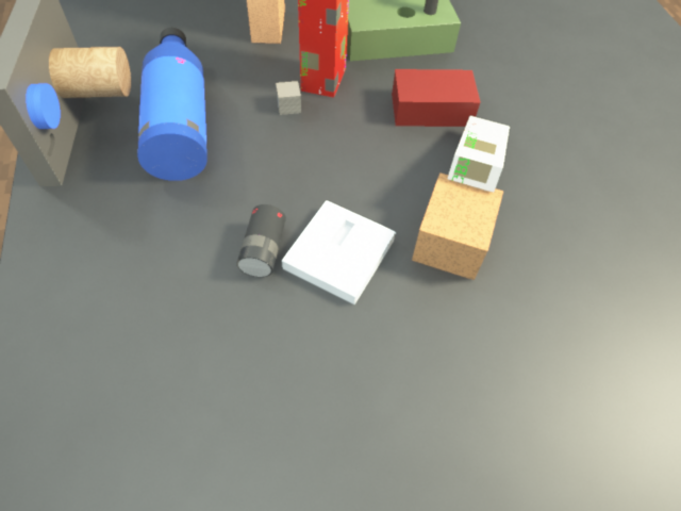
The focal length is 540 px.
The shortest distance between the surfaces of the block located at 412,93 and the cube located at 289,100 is 0.11 meters.
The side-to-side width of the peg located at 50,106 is 0.04 meters.
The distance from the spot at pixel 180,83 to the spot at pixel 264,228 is 0.19 meters.
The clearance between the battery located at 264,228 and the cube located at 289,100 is 0.16 meters.
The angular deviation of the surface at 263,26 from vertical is 0°.
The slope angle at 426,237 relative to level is 89°.
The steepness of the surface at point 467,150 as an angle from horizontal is 24°.
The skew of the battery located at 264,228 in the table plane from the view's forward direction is 5°.
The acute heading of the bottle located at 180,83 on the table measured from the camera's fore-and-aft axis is 13°.
